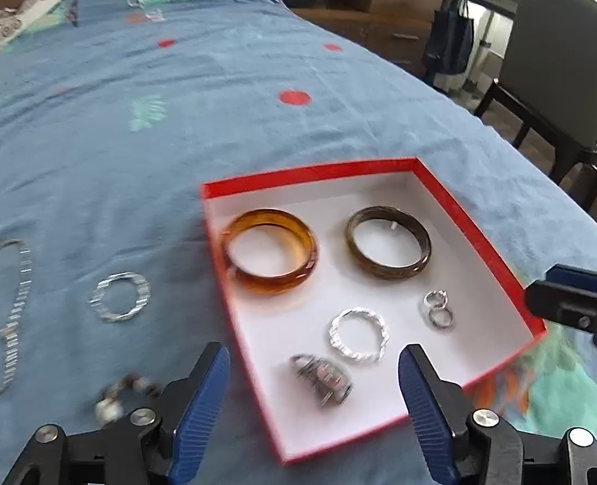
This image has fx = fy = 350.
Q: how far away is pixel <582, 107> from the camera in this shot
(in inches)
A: 26.4 inches
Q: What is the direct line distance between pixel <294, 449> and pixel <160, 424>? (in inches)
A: 5.1 inches
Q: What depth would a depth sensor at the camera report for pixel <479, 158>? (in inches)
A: 15.2 inches
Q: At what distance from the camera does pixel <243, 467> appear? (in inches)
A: 6.3 inches
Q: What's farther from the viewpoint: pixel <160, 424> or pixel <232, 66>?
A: pixel <232, 66>
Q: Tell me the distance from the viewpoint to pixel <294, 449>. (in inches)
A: 6.8 inches
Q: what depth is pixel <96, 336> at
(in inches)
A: 7.9 inches
